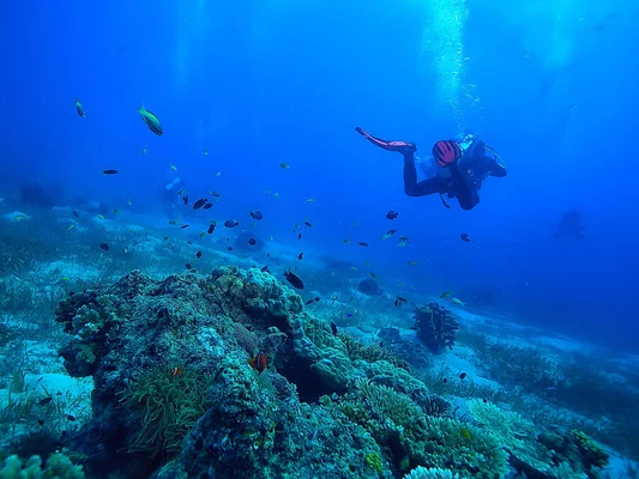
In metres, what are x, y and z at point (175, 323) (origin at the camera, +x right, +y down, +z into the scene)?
(-1.66, 0.97, 3.34)

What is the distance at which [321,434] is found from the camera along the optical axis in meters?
2.66

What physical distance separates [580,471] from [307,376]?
400 cm

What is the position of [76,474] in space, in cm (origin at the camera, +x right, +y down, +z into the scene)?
(-192, 186, 225)

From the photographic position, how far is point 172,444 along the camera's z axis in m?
2.47

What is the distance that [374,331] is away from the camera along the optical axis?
13.5m

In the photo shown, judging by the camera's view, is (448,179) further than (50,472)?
Yes

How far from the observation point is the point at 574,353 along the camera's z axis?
67.4ft

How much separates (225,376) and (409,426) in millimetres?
2858

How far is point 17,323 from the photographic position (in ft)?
22.1

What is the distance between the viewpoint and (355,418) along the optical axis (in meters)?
3.60

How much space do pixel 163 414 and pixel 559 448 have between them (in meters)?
5.65

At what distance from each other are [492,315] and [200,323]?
2956 cm

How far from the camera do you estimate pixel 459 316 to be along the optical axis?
22.7 metres

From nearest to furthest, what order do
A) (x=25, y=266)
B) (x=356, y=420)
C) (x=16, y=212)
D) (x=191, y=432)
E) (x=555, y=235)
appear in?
(x=191, y=432)
(x=356, y=420)
(x=25, y=266)
(x=16, y=212)
(x=555, y=235)

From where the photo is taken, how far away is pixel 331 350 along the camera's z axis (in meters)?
5.10

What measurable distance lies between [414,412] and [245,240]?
78.0 feet

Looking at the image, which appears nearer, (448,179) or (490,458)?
(490,458)

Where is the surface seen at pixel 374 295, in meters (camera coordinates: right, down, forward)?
(3.72, 3.87, 20.87)

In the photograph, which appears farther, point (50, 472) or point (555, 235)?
point (555, 235)

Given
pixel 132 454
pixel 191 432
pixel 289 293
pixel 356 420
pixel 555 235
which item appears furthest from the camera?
pixel 555 235

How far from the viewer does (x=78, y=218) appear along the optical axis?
67.0ft

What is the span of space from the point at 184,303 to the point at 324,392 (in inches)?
102
